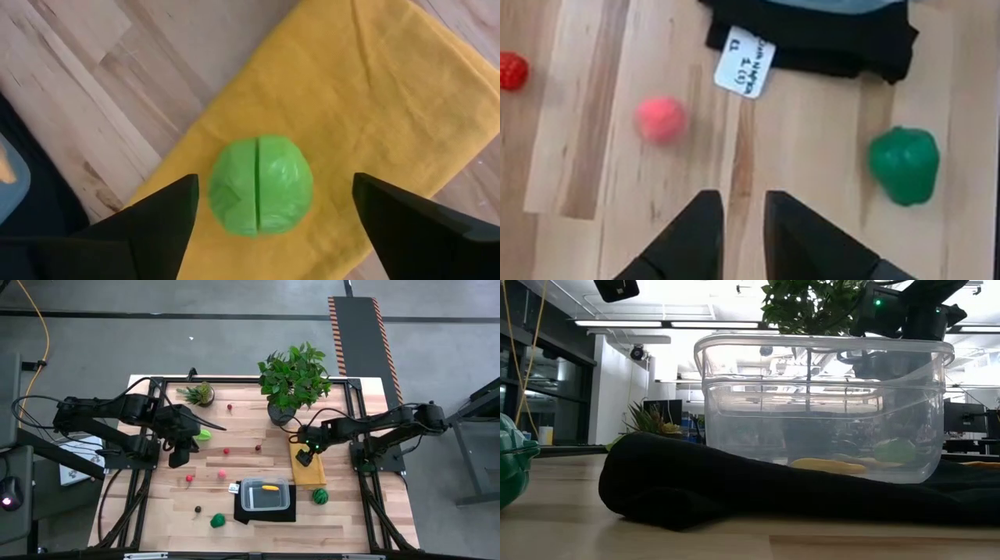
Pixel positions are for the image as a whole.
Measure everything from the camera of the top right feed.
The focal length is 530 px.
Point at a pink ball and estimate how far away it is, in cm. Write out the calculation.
Pixel: (660, 121)
Opposite edges: (638, 131), (685, 108)
Span in pixels = √((685 − 638)² + (131 − 108)²) = 52 px
Physical span ≈ 3.3 cm
Distance = focal length × physical span ÷ span in pixels = 530 × 3.3 ÷ 52 = 33.6 cm
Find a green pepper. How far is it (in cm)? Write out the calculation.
Pixel: (905, 162)
Opposite edges: (904, 127), (904, 205)
Span in pixels = 205 − 127 = 78 px
Physical span ≈ 5.6 cm
Distance = focal length × physical span ÷ span in pixels = 530 × 5.6 ÷ 78 = 38.1 cm
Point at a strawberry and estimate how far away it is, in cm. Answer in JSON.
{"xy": [505, 70], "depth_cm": 31.5}
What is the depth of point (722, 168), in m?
0.367
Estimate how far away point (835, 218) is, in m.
0.387
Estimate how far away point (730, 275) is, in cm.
35.9
